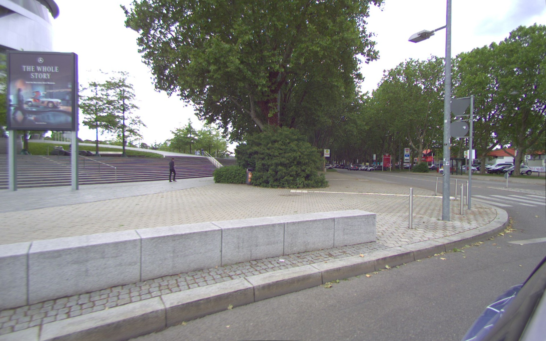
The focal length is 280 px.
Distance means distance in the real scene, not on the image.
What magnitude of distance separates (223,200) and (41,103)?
10585mm

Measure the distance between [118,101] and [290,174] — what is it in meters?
29.0

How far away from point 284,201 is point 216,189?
4.92 meters

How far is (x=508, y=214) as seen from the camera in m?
8.64

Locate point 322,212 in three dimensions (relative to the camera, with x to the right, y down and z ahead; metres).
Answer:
(1.53, 1.25, 8.13)

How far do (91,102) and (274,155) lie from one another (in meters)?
32.6

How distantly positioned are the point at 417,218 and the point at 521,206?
658cm

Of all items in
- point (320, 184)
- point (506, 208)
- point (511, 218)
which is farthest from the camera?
point (320, 184)

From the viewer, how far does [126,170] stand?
24.6 m

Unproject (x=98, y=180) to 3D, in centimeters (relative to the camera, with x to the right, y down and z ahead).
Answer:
(-1206, 92, 1997)

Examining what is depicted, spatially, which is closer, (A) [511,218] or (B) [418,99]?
(A) [511,218]

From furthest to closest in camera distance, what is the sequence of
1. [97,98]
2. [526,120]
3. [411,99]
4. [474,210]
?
[411,99]
[526,120]
[97,98]
[474,210]

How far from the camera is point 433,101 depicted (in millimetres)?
49277

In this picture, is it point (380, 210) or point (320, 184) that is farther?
point (320, 184)

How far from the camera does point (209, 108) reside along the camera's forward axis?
2888cm

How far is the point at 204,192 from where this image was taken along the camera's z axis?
41.4 ft

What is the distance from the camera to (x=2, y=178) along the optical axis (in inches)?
666

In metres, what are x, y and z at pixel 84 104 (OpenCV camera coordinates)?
(-22.87, -7.48, 34.98)

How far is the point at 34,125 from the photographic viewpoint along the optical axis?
13.4m

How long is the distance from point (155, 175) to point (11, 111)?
12.2 metres

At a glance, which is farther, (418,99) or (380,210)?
(418,99)

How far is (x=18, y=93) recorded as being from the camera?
1339 centimetres

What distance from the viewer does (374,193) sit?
14.1 meters
